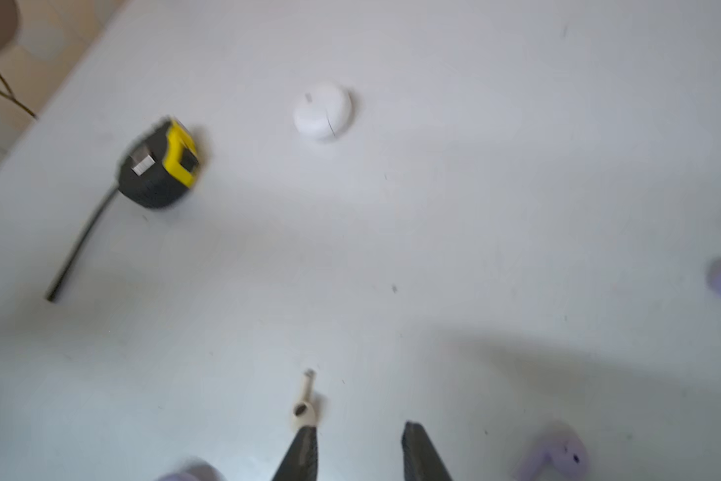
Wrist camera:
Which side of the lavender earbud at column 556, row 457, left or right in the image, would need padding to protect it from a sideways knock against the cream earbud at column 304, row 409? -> left
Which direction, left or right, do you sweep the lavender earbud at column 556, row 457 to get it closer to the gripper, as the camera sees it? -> left
